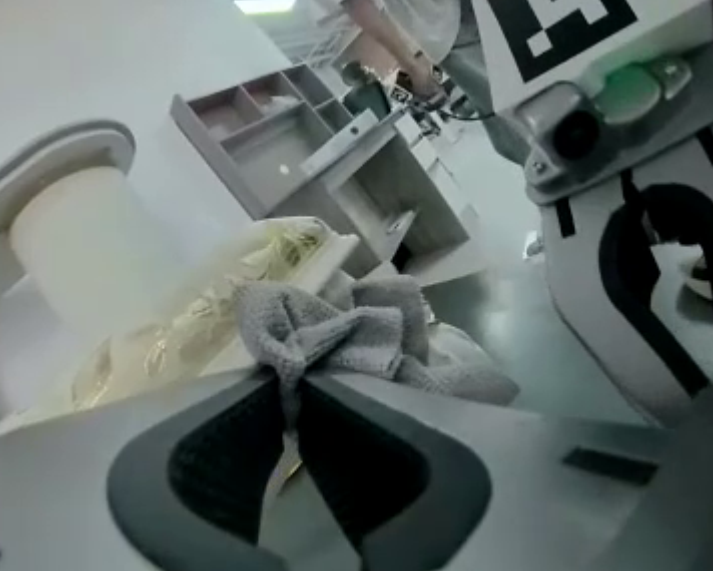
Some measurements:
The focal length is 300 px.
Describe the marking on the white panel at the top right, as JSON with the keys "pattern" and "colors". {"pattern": "blocky square marker, like a fiducial tag", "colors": ["black", "white"]}
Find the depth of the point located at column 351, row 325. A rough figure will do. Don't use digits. one hundred sixteen millimetres
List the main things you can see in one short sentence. I can see gripper jaws, a grey cloth, clear plastic wrapping, a pale cylindrical object, a compartmented shelf, a second gripper and part of a person.
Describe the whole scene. A gripper with dark-lined jaws is holding a bunched-up piece of fabric above a table, with a pale cylindrical object and some shiny clear plastic to the left. Another piece of robotic equipment is at the right. In the background are a shelving unit with compartments and a person who is only partly in view.
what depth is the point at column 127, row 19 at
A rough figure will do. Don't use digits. seven hundred ninety millimetres
